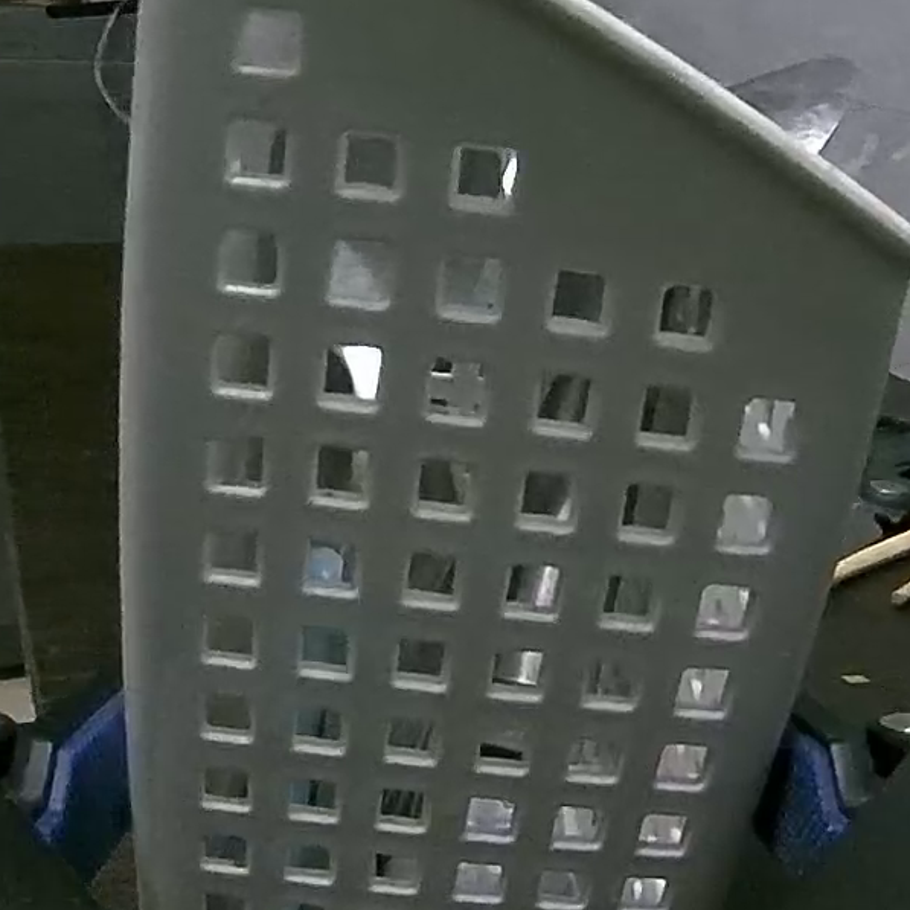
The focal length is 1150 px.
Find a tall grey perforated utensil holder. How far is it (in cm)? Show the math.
Position in the image: (503, 380)
Edges: (122, 376), (876, 411)
Size in pixels = √((876 − 122)² + (411 − 376)²) = 755 px
Real size ≈ 6.7 cm
Depth = focal length × real size / size in pixels = 1150 × 6.7 / 755 = 10.2 cm
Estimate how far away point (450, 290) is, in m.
0.10
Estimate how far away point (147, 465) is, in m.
0.10
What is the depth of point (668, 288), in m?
0.09
